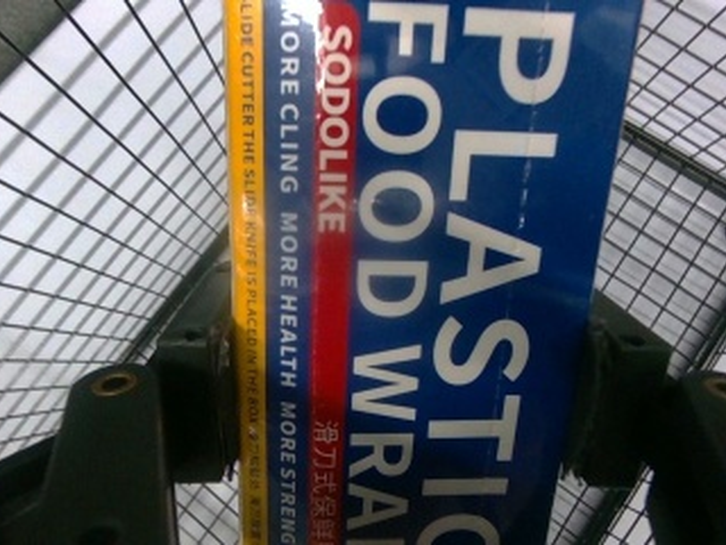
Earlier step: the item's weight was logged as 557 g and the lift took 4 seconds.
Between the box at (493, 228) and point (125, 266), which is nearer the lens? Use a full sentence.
Looking at point (125, 266) and the box at (493, 228), the camera sits closer to the box at (493, 228).
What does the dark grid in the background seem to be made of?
It seems to be made of metal wire.
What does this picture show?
A blue box labelled as plastic food wrap sits between two dark gripper jaws, with a dark wire grid around it.
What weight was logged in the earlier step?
557 g
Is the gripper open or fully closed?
The gripper is open, with its jaws apart on either side of the item between them.
